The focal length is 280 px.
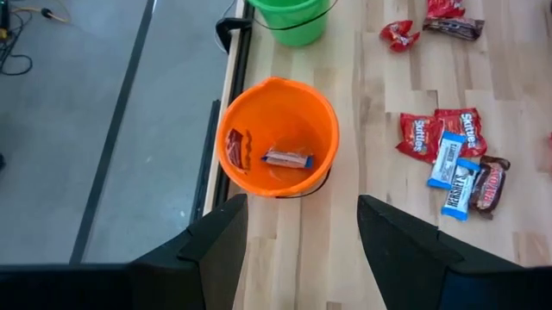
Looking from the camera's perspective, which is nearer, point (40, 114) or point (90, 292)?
point (90, 292)

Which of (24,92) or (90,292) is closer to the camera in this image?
(90,292)

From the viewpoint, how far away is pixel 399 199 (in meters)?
0.452

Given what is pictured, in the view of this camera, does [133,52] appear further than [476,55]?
Yes

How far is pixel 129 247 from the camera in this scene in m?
1.438

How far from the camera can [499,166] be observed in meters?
0.418

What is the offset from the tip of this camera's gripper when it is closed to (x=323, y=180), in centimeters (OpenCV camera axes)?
(6.8, 2.0, 37.4)

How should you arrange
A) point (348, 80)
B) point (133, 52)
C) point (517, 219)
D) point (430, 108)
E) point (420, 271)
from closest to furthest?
point (420, 271)
point (517, 219)
point (430, 108)
point (348, 80)
point (133, 52)

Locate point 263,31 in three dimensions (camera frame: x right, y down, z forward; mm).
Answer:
(-32, -271, 597)

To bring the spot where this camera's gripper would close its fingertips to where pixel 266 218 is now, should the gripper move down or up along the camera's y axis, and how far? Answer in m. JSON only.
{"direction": "down", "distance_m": 0.086}

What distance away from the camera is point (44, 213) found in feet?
5.266

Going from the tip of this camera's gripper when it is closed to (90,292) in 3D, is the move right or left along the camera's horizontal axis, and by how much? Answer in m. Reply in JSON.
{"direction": "left", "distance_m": 0.035}

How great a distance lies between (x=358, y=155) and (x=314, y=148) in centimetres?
7.8

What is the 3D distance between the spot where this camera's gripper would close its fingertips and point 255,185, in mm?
284

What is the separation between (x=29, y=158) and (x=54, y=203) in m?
0.397

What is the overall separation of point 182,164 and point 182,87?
0.479 meters

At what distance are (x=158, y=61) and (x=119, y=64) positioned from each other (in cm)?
28.9

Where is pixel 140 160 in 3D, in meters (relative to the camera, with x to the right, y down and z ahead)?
(-0.782, 0.016, 1.575)

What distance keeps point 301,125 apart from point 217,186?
0.184 m

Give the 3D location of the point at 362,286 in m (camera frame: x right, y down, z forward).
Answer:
(0.129, 0.198, 0.427)

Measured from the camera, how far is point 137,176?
1549 mm

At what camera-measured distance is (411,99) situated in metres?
0.495

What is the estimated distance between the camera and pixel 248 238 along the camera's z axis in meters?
0.481

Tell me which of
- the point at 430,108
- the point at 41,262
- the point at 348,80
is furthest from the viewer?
the point at 41,262

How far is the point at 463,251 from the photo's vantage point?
6.4 centimetres

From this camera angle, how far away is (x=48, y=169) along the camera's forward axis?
5.542 ft
